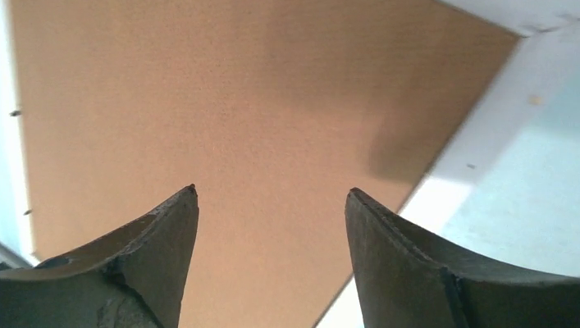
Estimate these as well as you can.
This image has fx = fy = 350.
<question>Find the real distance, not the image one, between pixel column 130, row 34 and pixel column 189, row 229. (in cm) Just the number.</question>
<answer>14.7</answer>
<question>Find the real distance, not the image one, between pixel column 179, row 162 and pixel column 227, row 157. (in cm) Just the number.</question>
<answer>4.5</answer>
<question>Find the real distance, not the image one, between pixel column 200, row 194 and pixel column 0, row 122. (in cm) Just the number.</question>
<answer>30.1</answer>
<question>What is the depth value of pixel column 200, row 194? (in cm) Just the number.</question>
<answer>23.5</answer>
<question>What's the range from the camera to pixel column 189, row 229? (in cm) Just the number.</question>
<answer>13.3</answer>
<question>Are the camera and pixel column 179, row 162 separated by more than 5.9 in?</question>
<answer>Yep</answer>
